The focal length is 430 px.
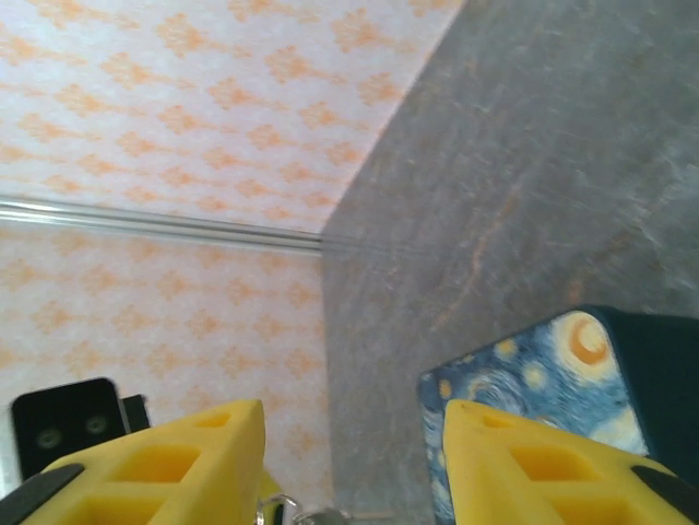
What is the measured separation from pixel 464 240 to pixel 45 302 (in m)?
0.709

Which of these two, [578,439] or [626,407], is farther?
[626,407]

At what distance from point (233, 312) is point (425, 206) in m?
0.489

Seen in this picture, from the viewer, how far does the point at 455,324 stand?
0.416 m

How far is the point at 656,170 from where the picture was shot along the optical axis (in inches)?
9.68

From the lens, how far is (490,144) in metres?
0.392

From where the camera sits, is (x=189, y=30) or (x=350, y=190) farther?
(x=350, y=190)

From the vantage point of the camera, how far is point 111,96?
55.9 centimetres

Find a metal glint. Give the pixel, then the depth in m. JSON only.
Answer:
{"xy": [289, 509], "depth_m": 0.148}

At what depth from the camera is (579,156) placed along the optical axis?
298 mm

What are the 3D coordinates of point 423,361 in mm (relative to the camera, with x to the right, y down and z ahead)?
(76, 112, 466)

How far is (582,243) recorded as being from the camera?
0.289 meters

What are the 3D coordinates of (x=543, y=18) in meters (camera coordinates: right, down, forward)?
(0.154, -0.195, 0.343)

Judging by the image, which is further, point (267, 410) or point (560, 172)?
point (267, 410)

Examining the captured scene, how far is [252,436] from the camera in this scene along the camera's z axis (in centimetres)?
8.5

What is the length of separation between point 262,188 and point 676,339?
672 mm

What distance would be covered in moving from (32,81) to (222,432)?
643 millimetres

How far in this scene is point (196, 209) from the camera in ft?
2.697
